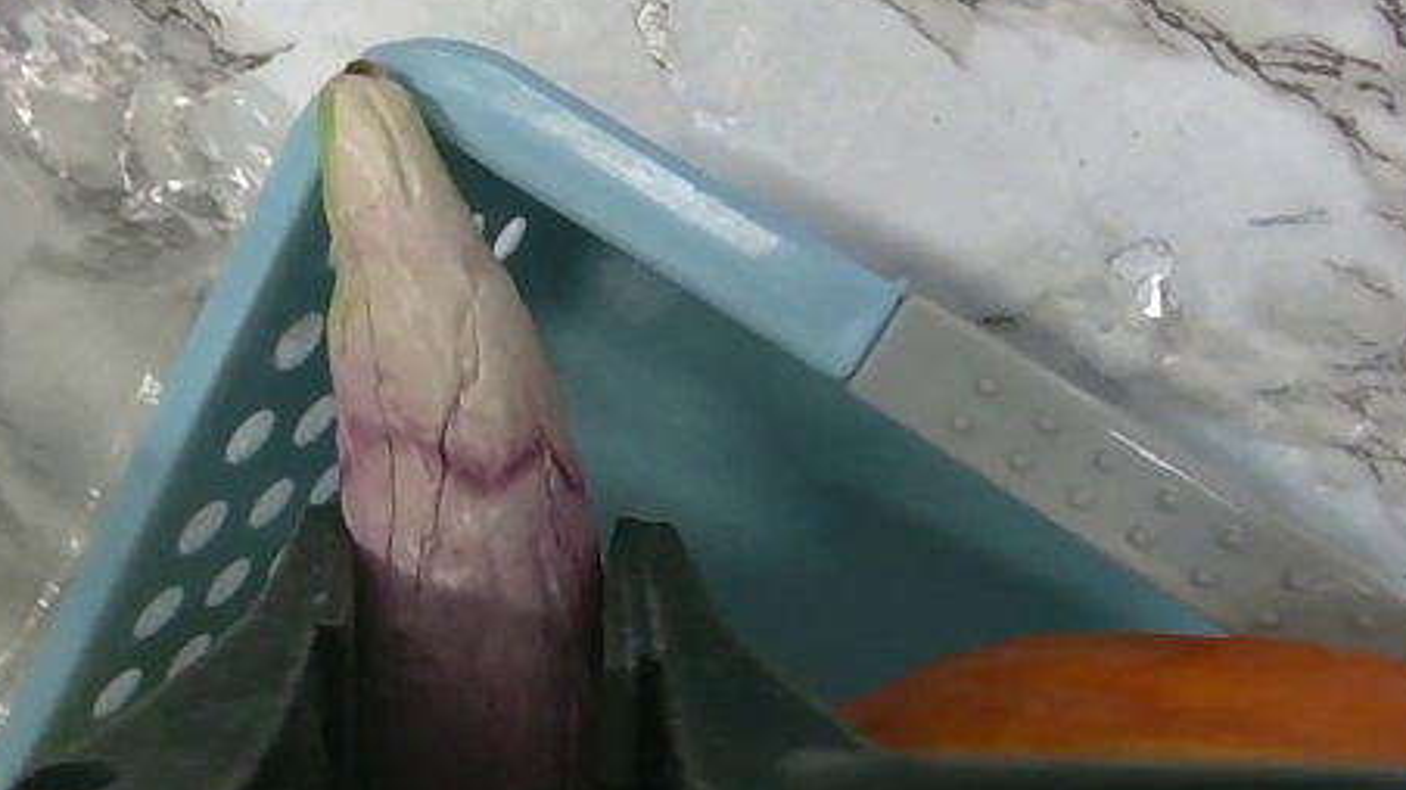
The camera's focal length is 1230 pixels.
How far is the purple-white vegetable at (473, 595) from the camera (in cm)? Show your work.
Actual size ≈ 2.3 cm
Edge pixels: (361, 603), (597, 588)
Apparent size = √((597 - 361)² + (603 - 588)²) = 236 px
Depth = focal length × actual size / apparent size = 1230 × 2.3 / 236 = 12.0 cm
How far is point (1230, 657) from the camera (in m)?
0.105
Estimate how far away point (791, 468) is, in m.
0.203
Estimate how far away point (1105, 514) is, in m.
0.114
